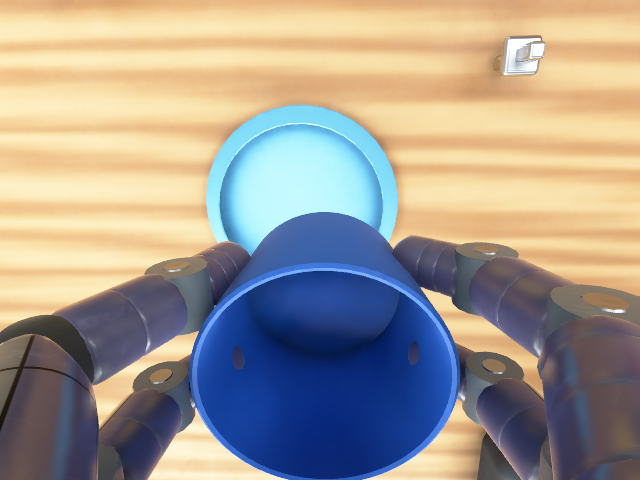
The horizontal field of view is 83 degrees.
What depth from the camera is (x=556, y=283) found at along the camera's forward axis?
0.296ft

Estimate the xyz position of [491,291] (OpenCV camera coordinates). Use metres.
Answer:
(0.049, 0.015, 0.102)

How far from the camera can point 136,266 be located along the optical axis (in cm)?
36.3

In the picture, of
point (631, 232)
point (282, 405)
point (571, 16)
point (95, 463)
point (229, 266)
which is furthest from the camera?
point (631, 232)

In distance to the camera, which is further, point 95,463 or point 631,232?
point 631,232

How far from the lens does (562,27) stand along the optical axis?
0.971ft

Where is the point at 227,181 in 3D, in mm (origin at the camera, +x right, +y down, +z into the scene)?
(-86, -54, 333)

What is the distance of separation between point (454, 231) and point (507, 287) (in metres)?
0.26

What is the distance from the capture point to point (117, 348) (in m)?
0.09

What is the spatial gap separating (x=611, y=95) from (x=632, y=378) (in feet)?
1.18

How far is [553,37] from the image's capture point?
29.8cm

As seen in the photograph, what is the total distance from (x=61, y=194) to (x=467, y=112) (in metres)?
0.38

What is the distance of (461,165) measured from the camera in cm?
33.0

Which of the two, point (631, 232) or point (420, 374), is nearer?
point (420, 374)

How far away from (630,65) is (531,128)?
0.296ft

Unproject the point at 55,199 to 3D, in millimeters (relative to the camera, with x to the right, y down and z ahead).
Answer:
(-253, -39, 343)

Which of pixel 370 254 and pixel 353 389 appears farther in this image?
pixel 353 389

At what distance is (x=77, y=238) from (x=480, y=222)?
395 millimetres

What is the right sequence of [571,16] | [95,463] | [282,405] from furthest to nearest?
[571,16] > [282,405] > [95,463]

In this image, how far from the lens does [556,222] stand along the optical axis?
0.34 metres

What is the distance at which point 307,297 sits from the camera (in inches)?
7.11

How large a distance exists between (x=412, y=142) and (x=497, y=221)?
114mm

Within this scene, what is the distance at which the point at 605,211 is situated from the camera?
34.0cm
